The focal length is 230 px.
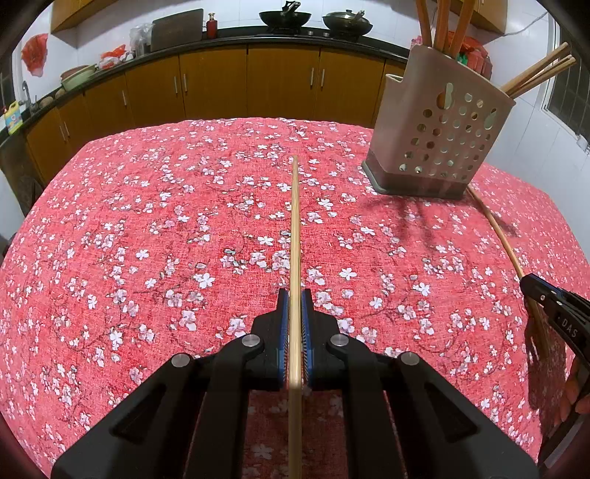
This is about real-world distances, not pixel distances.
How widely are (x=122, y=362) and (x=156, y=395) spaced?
0.252ft

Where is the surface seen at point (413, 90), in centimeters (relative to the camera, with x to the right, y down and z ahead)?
(8.9, -11.1, 12.5)

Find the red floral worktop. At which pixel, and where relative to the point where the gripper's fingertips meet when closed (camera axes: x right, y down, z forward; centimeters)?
(147, 220), offset (-12.1, -5.0, 2.9)

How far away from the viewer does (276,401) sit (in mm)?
93

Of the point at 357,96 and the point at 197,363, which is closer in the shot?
the point at 197,363

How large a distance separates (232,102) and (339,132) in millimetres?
1094

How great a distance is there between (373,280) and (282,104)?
49.82 inches

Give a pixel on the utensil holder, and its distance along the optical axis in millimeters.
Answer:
(438, 129), 148 millimeters

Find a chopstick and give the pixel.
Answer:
(294, 228)

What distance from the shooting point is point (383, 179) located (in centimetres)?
19.6

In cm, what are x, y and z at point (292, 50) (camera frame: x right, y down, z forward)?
(-0.8, -97.3, 87.2)

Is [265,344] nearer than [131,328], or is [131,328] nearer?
[265,344]

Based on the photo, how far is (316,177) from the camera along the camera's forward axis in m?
0.209

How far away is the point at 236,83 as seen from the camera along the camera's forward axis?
3.257ft

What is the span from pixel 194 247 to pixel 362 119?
139.2cm

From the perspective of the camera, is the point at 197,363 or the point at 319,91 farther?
the point at 319,91

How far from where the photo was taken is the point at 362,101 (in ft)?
3.687

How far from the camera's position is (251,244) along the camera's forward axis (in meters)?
0.154

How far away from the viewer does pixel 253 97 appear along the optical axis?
107.3cm

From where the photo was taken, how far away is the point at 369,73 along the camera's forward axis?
3.218ft
